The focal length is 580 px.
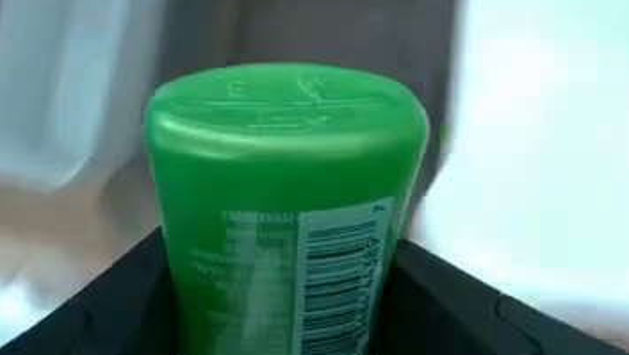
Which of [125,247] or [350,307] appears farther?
[125,247]

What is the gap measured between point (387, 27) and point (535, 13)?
6.4 centimetres

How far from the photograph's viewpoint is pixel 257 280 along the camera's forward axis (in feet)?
0.25

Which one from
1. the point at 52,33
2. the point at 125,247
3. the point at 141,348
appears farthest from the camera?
the point at 52,33

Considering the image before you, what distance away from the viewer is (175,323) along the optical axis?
9.0 centimetres

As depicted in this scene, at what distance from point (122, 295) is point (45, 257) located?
0.34 metres

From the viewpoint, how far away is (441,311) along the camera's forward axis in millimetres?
75

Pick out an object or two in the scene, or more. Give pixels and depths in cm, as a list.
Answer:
- bright green mini bottle (284,250): 7.4 cm

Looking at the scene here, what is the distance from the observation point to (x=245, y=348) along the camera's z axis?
0.08m

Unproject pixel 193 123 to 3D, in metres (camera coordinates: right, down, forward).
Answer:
(-0.015, -0.007, 0.072)

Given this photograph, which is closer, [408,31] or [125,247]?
[408,31]

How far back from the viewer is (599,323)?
242 millimetres

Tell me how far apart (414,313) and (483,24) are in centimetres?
21.8

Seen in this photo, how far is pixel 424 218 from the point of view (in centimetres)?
27.2

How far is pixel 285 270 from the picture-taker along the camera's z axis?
7.5 centimetres

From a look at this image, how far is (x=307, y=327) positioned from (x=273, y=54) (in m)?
0.25

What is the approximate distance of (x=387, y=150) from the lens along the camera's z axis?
7.3cm

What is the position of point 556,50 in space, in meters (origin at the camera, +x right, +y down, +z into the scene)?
(0.100, -0.053, 0.259)
